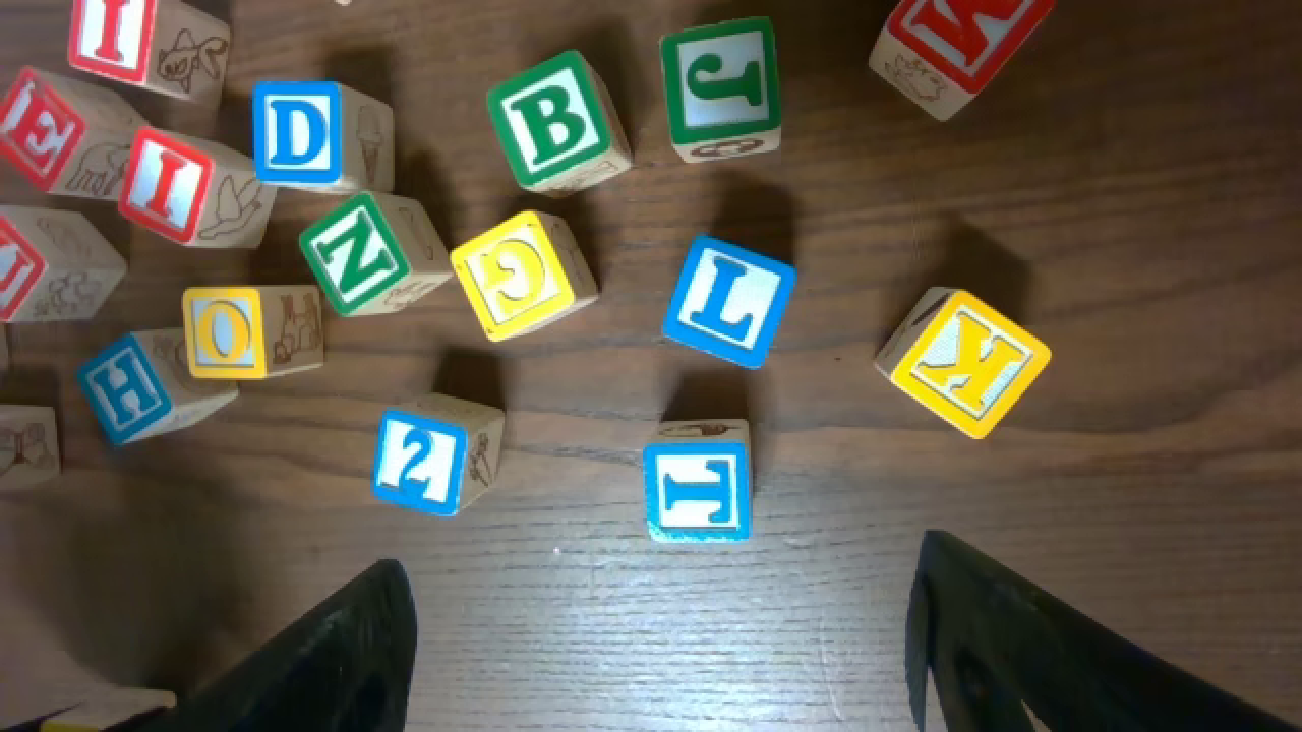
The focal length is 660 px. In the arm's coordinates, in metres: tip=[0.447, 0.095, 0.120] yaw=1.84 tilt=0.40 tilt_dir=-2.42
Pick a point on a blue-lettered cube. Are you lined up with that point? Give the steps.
Blue-lettered cube: at (735, 287)
Going straight down, the gripper lands at: (706, 460)
Gap right in the image ≈ 0.008 m
Gap up in the image ≈ 0.050 m
Image right, in the arm's axes = (cos(yaw), sin(yaw)) = (cos(1.84), sin(1.84)) = (-0.266, 0.964)
Image up, in the arm's axes = (-sin(yaw), cos(yaw)) = (-0.964, -0.266)
Move = gap right · image right + gap up · image up = 0.008 · (-0.266, 0.964) + 0.050 · (-0.964, -0.266) = (-0.050, -0.006) m
New position = tip + move = (0.447, 0.095) + (-0.050, -0.006) = (0.397, 0.089) m
Distance to move = √((-0.050)² + (-0.006)²) = 0.050 m
Lined up (within 0.02 m)? 0.050 ≥ 0.02, so no
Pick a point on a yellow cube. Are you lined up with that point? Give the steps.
Yellow cube: at (521, 271)
Going straight down, the gripper lands at: (706, 460)
Gap right in the image ≈ -0.054 m
Gap up in the image ≈ 0.054 m
Image right, in the arm's axes = (cos(yaw), sin(yaw)) = (cos(1.84), sin(1.84)) = (-0.266, 0.964)
Image up, in the arm's axes = (-sin(yaw), cos(yaw)) = (-0.964, -0.266)
Move = gap right · image right + gap up · image up = -0.054 · (-0.266, 0.964) + 0.054 · (-0.964, -0.266) = (-0.038, -0.066) m
New position = tip + move = (0.447, 0.095) + (-0.038, -0.066) = (0.409, 0.029) m
Distance to move = √((-0.038)² + (-0.066)²) = 0.076 m
Lined up (within 0.02 m)? 0.076 ≥ 0.02, so no
